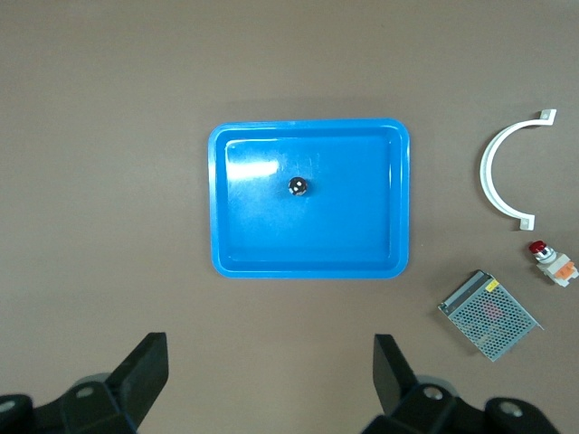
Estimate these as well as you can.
**Is the measured width of the blue tray at pixel (308, 126) above 20 centimetres?**
Yes

**The location of the blue tray at pixel (308, 126): how do I move the tiny black capacitor at pixel (297, 186) there, using the camera's left/right, up/down and forward/back?**
Right: 1.8 centimetres, up: 10.1 centimetres, forward: 1.1 centimetres

